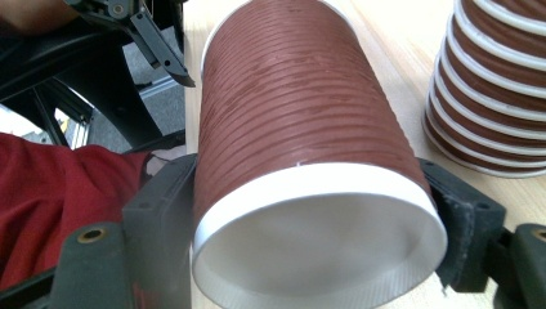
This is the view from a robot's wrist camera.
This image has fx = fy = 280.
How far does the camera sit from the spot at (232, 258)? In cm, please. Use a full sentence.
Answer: The spot at (232, 258) appears at a camera distance of 6.5 centimetres.
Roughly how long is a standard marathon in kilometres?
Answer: About 42 kilometres
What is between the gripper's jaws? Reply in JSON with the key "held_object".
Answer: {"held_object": "brown ribbed paper cup with a white rim"}
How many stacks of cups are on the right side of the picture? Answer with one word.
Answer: One
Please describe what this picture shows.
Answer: A brown ribbed cup lies between the dark jaws of a gripper over a light wooden surface, with a stack of similar cups to the right and some red fabric to the left.
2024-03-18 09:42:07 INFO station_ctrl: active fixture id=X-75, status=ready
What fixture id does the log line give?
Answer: The fixture id in the log line is X-75.
